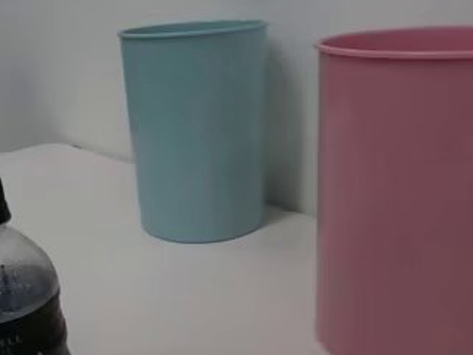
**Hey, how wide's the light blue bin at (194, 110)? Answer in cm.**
14.1

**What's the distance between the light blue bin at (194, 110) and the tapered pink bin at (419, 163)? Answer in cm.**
29.1

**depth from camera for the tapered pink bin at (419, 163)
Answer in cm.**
33.2

